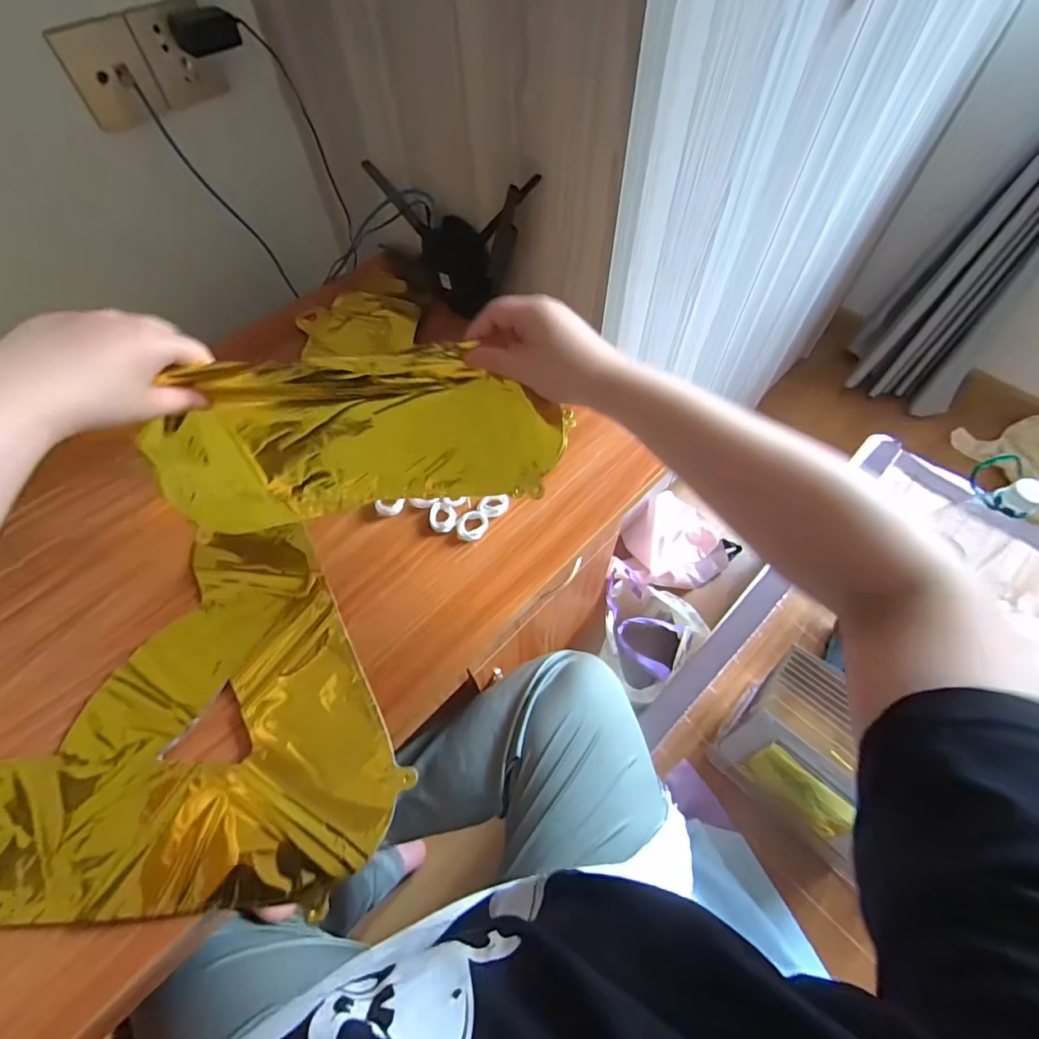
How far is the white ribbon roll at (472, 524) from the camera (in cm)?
51.6
